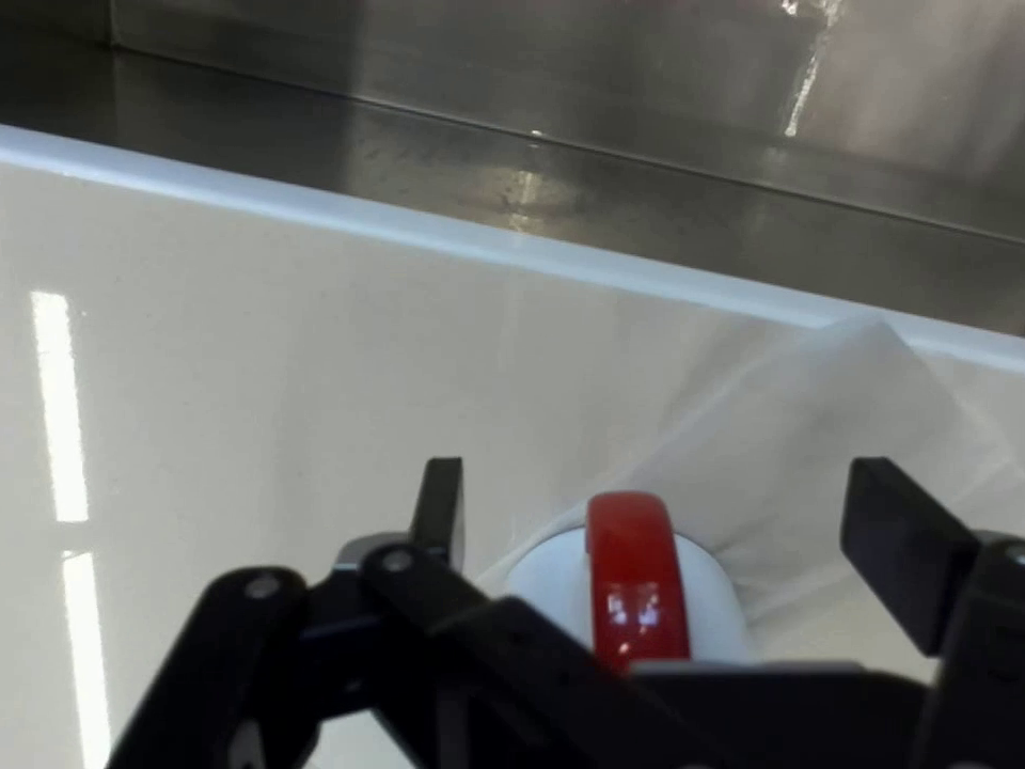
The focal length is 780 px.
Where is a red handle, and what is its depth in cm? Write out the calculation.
Position in the image: (630, 540)
Edges: (591, 585), (679, 575)
Span in pixels = sqrt((679 - 591)**2 + (585 - 575)**2) = 89 px
Physical span ~ 1.7 cm
Depth = focal length * physical span / span in pixels = 780 * 1.7 / 89 = 14.9 cm
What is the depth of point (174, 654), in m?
0.10
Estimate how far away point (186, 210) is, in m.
0.18
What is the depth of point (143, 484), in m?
0.22
